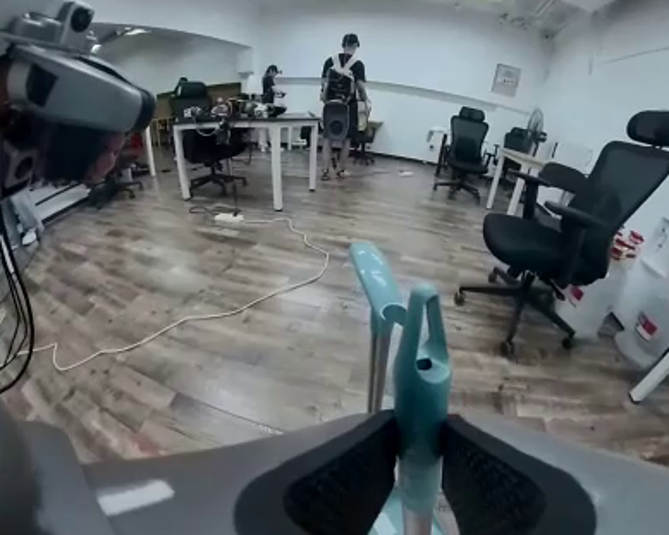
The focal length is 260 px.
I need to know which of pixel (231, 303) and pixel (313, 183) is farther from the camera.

pixel (313, 183)

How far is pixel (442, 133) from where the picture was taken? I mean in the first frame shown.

3.99 meters

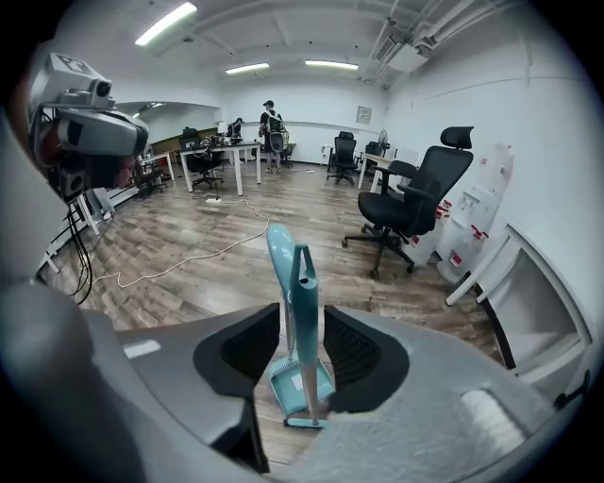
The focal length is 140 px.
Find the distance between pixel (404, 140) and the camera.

2.42 meters

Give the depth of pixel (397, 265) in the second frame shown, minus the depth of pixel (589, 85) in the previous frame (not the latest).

-0.68 meters

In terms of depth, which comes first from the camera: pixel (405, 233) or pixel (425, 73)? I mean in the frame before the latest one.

pixel (405, 233)

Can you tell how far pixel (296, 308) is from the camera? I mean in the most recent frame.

0.10 meters

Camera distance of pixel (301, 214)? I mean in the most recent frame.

1.75 meters

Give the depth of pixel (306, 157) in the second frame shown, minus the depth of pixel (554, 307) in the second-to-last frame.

3.55 meters

